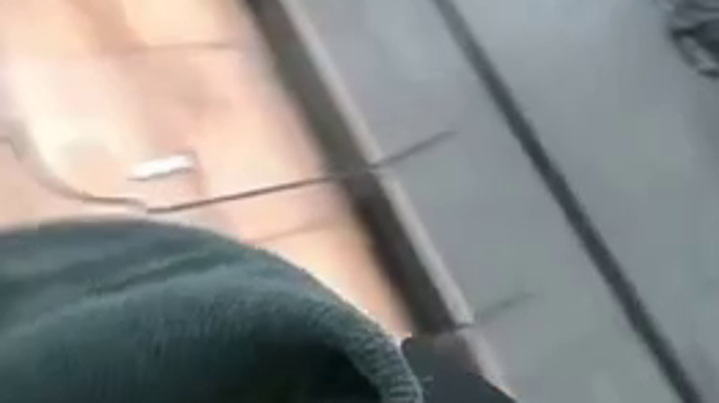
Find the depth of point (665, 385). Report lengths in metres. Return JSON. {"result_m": 2.04}
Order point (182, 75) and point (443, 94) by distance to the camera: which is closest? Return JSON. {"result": "point (182, 75)"}
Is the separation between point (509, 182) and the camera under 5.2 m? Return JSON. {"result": true}
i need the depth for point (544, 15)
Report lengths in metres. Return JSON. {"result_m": 2.64}
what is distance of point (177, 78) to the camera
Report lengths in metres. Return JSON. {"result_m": 0.57}
